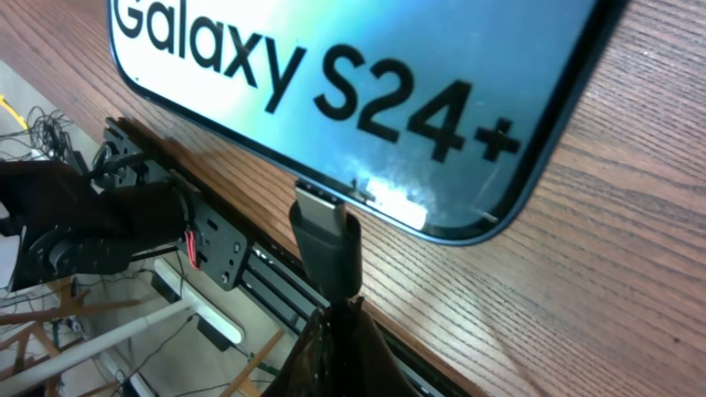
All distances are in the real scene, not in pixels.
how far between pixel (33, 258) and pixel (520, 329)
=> 332 millimetres
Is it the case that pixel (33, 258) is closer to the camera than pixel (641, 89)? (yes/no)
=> No
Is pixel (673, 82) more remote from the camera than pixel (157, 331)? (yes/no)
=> No
